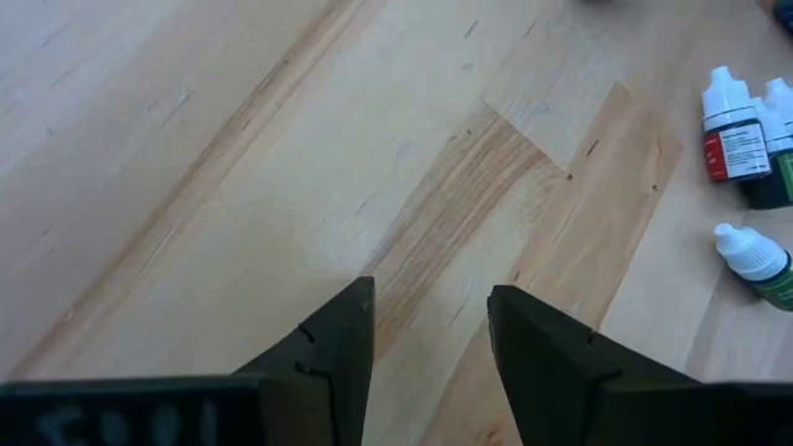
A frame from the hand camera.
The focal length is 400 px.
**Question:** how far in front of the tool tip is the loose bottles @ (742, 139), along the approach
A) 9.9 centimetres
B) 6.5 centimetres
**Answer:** B) 6.5 centimetres

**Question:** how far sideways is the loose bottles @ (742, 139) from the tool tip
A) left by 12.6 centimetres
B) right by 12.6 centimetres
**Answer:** B) right by 12.6 centimetres

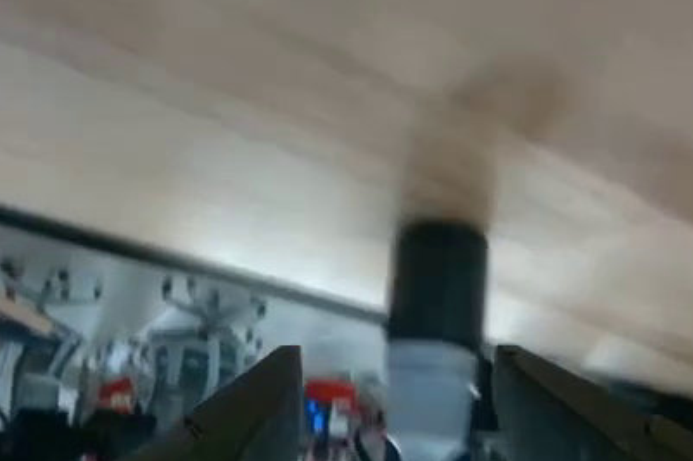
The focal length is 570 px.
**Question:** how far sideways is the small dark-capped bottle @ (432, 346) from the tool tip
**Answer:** Right by 0.3 centimetres

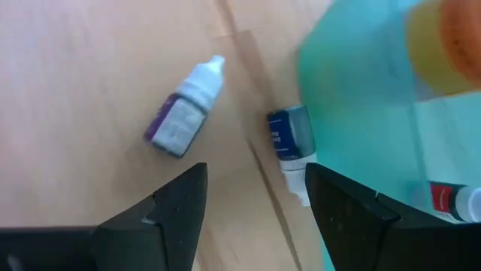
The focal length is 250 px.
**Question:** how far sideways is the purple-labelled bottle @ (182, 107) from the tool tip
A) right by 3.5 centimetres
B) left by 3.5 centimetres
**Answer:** B) left by 3.5 centimetres

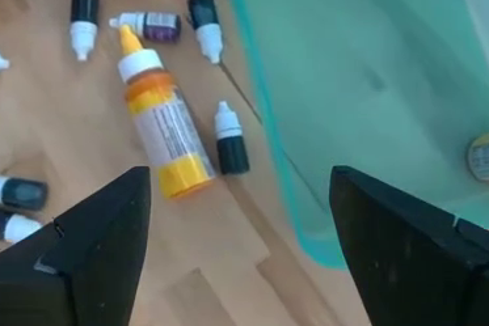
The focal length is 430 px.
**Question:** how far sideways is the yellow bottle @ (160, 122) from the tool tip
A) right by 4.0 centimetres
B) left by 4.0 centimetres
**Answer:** B) left by 4.0 centimetres

